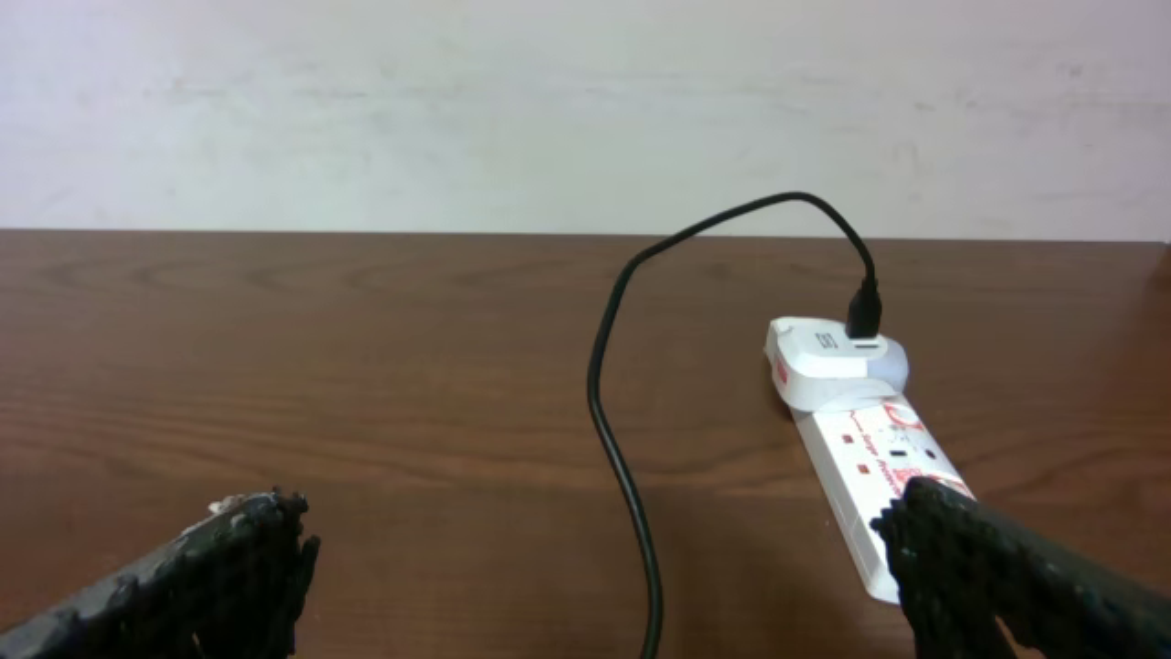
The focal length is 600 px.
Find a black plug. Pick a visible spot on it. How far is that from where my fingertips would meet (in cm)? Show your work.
Where the fingertips would meet: at (578, 545), depth: about 9.5 cm
Black plug: at (864, 317), depth: about 33.9 cm
Forward = object depth - fingertip depth = 33.9 - 9.5 = 24.4 cm
Right of the fingertips: about 16.3 cm
Down from the fingertips: about -4.0 cm
Distance = sqrt(forward^2 + right^2 + down^2) = sqrt(24.4^2 + 16.3^2 + (-4.0)^2) = 29.6 cm
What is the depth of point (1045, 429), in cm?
35.4
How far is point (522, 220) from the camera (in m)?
0.621
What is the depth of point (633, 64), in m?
0.539
